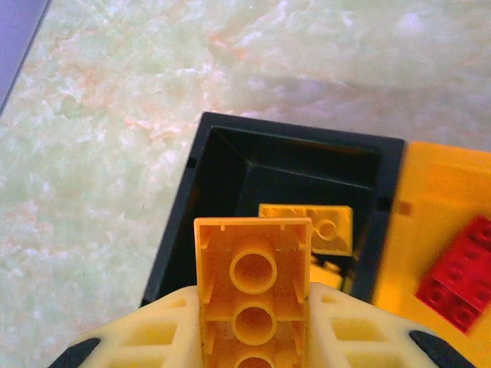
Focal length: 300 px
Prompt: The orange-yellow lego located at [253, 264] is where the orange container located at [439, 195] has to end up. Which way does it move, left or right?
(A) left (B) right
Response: (A) left

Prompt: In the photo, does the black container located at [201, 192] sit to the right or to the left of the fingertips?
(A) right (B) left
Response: (B) left

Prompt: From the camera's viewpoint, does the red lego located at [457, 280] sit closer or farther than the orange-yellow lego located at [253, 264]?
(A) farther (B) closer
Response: (A) farther

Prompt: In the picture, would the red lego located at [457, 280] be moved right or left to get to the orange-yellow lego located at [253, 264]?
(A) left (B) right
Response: (A) left

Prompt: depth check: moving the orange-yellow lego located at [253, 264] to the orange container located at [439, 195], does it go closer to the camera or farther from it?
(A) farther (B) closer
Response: (A) farther

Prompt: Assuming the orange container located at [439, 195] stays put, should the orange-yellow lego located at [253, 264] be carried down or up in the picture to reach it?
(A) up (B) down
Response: (A) up

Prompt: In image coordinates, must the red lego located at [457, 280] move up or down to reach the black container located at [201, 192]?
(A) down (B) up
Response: (B) up

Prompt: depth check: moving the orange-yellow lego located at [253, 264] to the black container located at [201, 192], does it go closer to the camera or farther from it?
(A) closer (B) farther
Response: (B) farther

